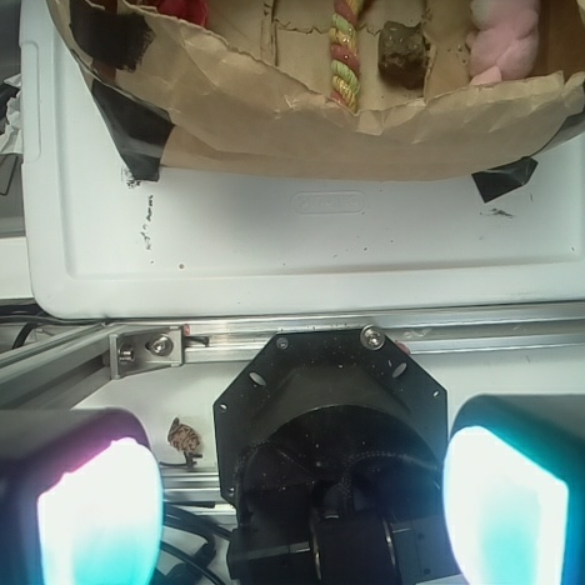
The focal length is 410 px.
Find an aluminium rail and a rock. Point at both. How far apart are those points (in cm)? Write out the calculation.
Aluminium rail: at (240, 340), depth: about 30.0 cm
Rock: at (404, 51), depth: about 26.1 cm
Offset in the image plane: about 22.1 cm
Depth offset = 30.0 - 26.1 = 3.9 cm
Straight-line distance = sqrt(offset in the image plane^2 + depth offset^2) = sqrt(22.1^2 + 3.9^2) = 22.4 cm
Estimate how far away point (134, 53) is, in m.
0.16
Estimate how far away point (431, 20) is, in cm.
27.5
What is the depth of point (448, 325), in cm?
29.3
